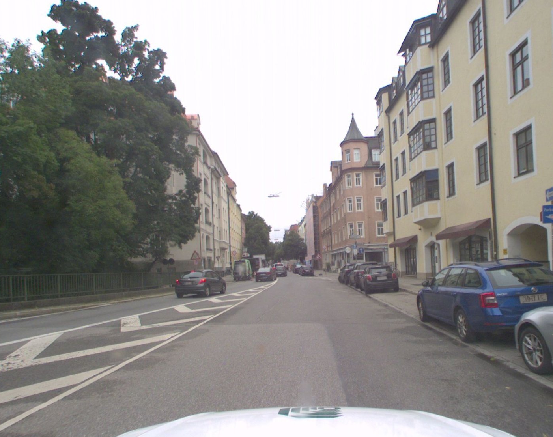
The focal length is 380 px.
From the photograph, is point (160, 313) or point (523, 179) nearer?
point (160, 313)

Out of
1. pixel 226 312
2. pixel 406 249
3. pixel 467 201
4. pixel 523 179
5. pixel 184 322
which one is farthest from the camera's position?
pixel 406 249

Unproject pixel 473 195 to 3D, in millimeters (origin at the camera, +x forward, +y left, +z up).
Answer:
(19385, -10278, 1172)

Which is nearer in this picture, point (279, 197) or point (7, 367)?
point (7, 367)

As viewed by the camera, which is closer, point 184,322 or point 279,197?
point 184,322

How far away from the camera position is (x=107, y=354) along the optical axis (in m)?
6.93

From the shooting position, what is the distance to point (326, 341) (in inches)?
292

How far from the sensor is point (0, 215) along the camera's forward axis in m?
19.8

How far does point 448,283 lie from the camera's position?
7924 millimetres

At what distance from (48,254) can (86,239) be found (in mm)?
2660

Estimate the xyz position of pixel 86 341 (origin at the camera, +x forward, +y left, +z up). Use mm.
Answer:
(8369, 4084, -2657)

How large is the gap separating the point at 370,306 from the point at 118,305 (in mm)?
10935

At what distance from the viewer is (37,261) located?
22.7 metres

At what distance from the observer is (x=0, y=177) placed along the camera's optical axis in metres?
17.3

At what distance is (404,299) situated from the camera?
14.7m

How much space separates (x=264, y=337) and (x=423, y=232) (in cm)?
2125

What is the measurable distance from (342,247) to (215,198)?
21.3 metres

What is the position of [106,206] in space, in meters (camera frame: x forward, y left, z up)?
(20.56, 8.61, 0.48)

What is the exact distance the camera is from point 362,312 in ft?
38.8

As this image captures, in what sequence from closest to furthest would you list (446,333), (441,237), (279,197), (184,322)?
(446,333) → (184,322) → (441,237) → (279,197)

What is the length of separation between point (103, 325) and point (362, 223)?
43448 mm

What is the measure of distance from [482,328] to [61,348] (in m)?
8.02

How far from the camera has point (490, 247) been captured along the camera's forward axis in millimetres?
17575
